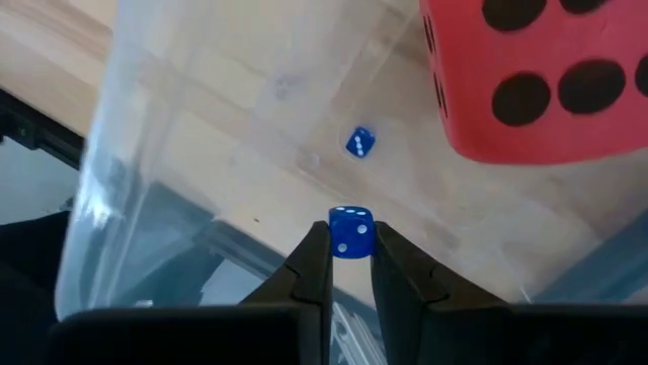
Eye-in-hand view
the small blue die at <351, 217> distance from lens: 0.099m
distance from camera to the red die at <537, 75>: 0.101m
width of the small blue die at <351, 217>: 0.013m
